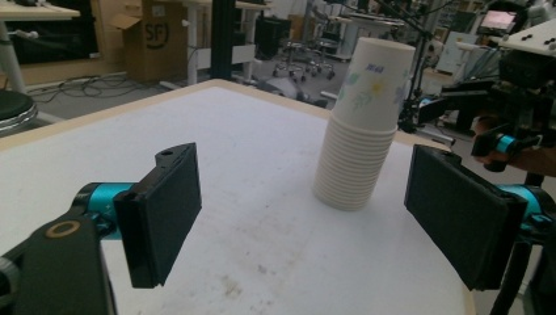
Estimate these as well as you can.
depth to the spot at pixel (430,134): 2.14 m
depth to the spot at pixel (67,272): 0.05 m
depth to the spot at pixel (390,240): 0.29 m
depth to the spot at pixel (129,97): 2.07 m
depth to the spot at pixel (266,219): 0.29 m
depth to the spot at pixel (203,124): 0.47 m
